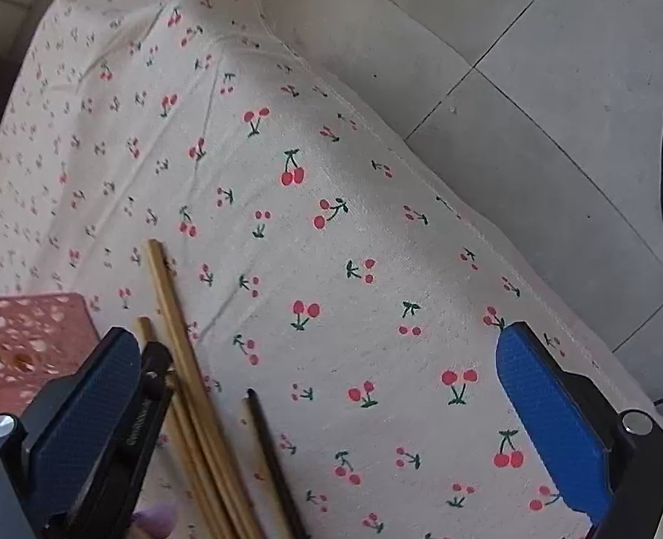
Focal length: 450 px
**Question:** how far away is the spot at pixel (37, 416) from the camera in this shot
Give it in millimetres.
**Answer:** approx. 71mm

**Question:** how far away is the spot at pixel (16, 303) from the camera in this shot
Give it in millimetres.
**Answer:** approx. 257mm

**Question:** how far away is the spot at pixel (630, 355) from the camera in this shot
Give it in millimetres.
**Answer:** approx. 347mm

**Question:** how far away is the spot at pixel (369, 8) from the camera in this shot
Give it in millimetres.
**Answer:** approx. 452mm

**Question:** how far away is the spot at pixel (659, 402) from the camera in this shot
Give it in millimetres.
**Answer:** approx. 329mm

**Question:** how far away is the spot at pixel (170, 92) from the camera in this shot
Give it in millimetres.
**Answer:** approx. 246mm

